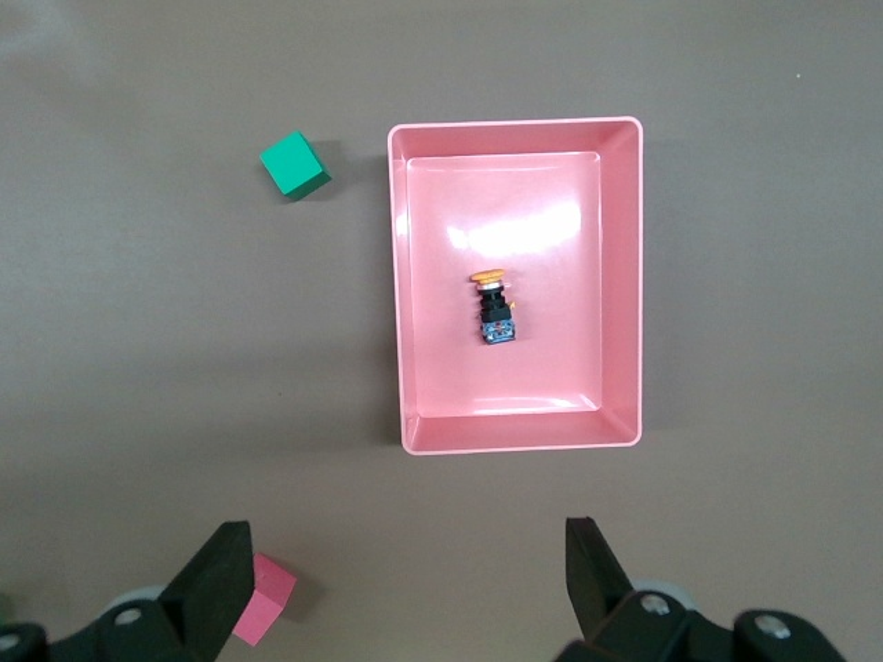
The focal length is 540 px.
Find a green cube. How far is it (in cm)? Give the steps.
Location: (293, 164)
Endpoints: (279, 143), (311, 192)
Apparent size = sqrt((311 - 279)**2 + (192 - 143)**2) = 59 px
Real size ~ 5.9 cm
Distance = focal length * real size / apparent size = 540 * 5.9 / 59 = 54.0 cm
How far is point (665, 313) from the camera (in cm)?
61.6
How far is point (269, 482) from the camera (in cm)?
63.9
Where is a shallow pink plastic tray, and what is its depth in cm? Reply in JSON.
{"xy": [534, 200], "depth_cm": 60.1}
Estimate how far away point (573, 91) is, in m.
0.59
